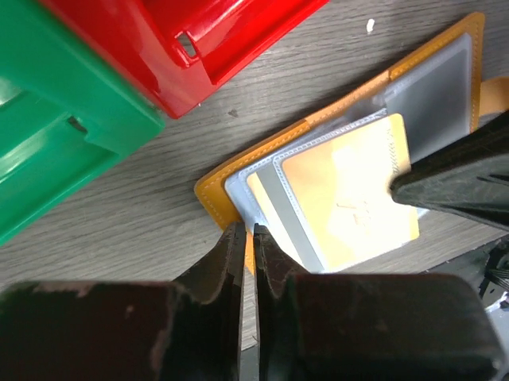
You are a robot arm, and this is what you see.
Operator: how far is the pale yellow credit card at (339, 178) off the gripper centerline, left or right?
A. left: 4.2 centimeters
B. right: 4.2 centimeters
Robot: B. right: 4.2 centimeters
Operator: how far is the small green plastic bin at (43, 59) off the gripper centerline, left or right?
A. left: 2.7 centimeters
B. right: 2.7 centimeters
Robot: A. left: 2.7 centimeters
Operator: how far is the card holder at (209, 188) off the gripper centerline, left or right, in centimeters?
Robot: left: 1.7 centimeters
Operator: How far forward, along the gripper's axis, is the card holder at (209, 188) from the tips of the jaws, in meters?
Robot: 0.007 meters
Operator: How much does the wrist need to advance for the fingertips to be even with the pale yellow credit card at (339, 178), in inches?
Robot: 0.6 inches
